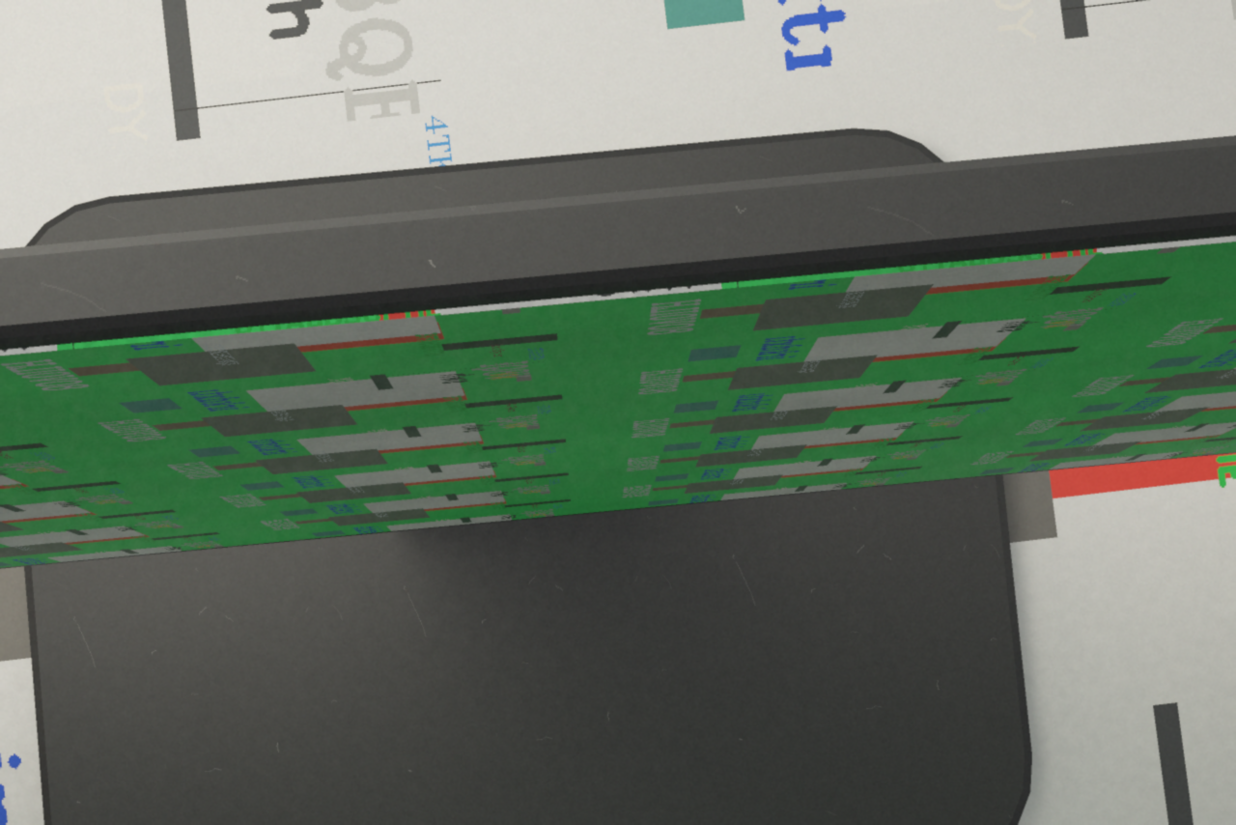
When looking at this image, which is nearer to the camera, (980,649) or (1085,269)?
(1085,269)

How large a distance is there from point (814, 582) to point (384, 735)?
0.10 m

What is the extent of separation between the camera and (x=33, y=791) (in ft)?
2.43

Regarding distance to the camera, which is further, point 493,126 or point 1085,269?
point 493,126

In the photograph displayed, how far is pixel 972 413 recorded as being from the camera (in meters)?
0.47

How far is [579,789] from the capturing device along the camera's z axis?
73.2 cm

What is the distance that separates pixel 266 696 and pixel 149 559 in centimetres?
4.0

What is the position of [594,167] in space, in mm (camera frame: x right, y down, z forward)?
(-5, -55, 745)

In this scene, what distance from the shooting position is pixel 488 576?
0.74 metres

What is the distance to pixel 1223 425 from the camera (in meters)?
0.54

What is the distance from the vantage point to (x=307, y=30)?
75.7cm

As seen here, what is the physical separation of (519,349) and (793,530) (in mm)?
407

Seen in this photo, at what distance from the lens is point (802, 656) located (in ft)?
2.41

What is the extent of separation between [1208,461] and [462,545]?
0.559 feet

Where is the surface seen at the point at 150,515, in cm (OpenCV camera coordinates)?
(-7.3, 1.6, 51.2)

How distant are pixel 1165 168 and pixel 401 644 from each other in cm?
45.7

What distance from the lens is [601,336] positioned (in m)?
0.33

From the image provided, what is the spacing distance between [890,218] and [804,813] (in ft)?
1.48

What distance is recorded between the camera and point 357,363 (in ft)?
1.09

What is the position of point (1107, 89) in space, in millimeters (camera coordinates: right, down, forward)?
(112, -74, 758)
